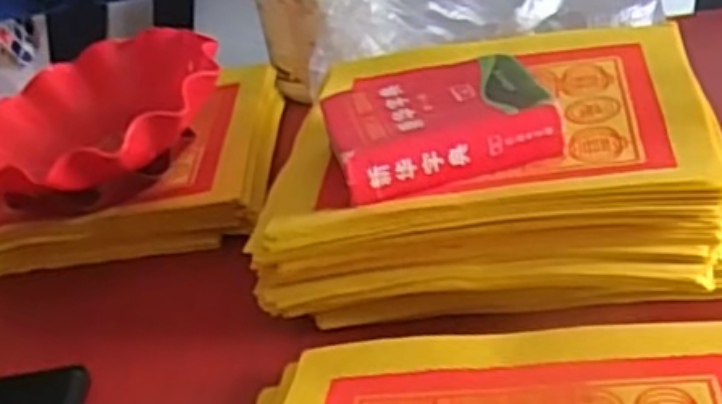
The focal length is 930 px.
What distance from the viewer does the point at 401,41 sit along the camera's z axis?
2.544 ft

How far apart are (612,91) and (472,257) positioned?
170mm

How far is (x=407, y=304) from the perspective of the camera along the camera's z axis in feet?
1.825

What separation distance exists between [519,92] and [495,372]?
7.00 inches

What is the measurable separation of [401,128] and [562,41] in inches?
8.14

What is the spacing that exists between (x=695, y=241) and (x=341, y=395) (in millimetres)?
208

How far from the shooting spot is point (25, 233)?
69.3 cm

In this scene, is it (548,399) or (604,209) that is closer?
(548,399)

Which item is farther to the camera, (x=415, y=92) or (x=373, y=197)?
(x=415, y=92)

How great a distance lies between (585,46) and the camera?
0.683 metres

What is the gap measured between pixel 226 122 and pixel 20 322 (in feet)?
0.836

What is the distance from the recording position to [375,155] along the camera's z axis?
539 mm

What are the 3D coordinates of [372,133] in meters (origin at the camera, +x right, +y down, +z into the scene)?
(0.007, -0.041, 0.553)

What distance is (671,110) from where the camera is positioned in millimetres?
576

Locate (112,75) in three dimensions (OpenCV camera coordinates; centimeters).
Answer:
(-20.5, -10.5, 77.6)

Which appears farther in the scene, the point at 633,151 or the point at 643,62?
the point at 643,62

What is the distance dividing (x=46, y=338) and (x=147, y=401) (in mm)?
95

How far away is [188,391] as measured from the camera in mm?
560

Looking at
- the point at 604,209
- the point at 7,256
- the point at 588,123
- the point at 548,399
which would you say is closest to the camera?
the point at 548,399

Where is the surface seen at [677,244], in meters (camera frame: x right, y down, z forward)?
(0.172, 0.023, 0.503)

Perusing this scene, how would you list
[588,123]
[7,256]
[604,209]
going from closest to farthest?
[604,209] < [588,123] < [7,256]

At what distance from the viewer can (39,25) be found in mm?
1275

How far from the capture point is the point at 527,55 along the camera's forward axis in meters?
0.688
